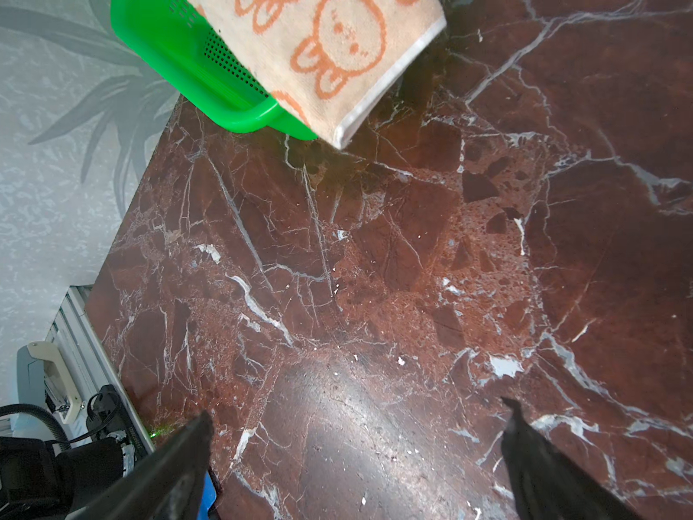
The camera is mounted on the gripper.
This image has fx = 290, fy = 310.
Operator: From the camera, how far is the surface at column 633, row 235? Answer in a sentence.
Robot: From where the picture was taken, the surface at column 633, row 235 is about 7.4 inches away.
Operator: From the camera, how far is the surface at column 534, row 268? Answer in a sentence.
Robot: From where the picture was taken, the surface at column 534, row 268 is about 8.3 inches away.
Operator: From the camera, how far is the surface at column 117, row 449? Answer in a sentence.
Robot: From where the picture was taken, the surface at column 117, row 449 is about 14.7 inches away.
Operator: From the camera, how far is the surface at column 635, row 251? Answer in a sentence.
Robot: From where the picture was taken, the surface at column 635, row 251 is about 7.3 inches away.
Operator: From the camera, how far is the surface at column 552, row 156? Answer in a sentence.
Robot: From where the picture was taken, the surface at column 552, row 156 is about 8.5 inches away.
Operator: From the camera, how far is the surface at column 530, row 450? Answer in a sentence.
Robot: From where the picture was taken, the surface at column 530, row 450 is about 3.0 inches away.
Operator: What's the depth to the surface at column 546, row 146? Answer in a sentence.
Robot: The distance between the lens and the surface at column 546, row 146 is 8.6 inches.
